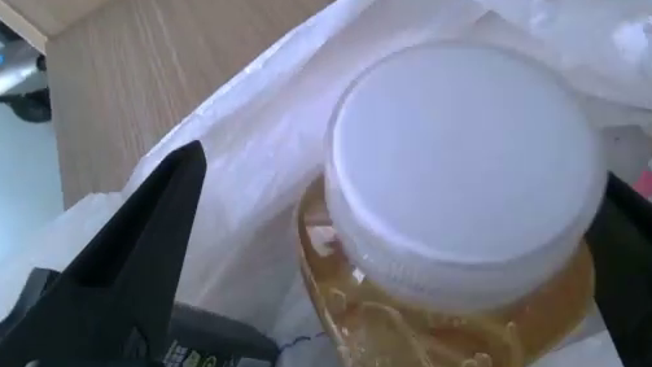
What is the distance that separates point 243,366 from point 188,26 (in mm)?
314

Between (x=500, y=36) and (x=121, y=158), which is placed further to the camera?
(x=121, y=158)

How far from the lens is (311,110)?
0.202m

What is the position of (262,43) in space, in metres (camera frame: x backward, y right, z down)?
(-0.342, -0.051, -0.114)

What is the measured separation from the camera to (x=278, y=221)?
0.235 metres

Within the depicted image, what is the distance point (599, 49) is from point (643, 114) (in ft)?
0.125

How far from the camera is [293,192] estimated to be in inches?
9.07

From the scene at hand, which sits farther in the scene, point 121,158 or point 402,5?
point 121,158

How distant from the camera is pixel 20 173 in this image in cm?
139.9

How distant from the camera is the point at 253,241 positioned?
23.3 cm

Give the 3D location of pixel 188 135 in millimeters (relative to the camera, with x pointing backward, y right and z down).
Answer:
(-210, -67, -24)

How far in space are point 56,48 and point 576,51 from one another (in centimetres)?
47.7

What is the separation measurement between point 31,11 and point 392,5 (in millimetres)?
422

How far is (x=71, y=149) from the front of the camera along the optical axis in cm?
35.2

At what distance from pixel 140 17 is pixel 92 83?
0.084 metres

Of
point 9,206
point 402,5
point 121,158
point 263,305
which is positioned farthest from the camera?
point 9,206

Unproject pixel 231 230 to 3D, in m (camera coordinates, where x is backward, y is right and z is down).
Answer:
(-0.229, -0.050, 0.025)

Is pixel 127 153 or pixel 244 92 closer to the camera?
pixel 244 92

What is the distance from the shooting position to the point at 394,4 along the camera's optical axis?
0.177m

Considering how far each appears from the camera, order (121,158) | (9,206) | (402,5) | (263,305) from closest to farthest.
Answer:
1. (402,5)
2. (263,305)
3. (121,158)
4. (9,206)

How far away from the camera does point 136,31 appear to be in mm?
409

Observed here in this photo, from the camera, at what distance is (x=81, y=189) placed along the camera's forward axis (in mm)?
325

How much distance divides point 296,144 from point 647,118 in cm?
16.0
